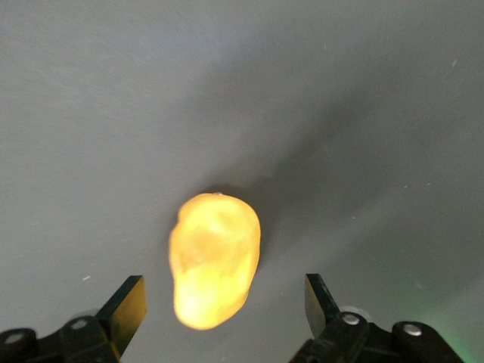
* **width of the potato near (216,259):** 59mm
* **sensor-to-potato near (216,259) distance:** 179mm
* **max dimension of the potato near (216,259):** 90mm
